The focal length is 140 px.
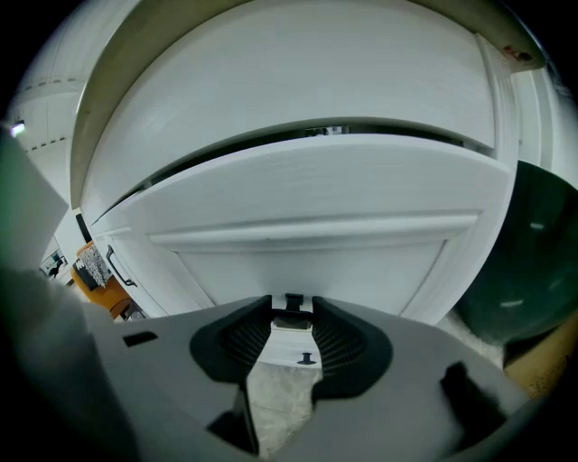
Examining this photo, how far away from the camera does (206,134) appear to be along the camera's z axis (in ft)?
0.173

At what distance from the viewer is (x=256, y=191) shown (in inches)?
2.84

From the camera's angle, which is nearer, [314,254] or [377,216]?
[377,216]

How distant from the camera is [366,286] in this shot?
95 mm

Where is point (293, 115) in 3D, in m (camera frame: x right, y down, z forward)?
(0.001, -0.051, 0.049)

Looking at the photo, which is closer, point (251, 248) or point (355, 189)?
point (355, 189)

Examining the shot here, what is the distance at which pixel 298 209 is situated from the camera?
0.074 metres

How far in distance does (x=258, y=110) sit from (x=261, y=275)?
0.104 metres

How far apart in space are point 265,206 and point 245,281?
6.9cm

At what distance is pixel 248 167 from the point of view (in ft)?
0.204

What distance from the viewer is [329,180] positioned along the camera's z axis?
0.066 metres

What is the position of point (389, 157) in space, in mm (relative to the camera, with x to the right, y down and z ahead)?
(46, -35, 52)

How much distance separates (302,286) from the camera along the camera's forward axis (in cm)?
10.0

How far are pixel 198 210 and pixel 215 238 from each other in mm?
24

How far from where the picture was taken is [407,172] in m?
0.054

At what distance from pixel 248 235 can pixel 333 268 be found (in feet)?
0.202
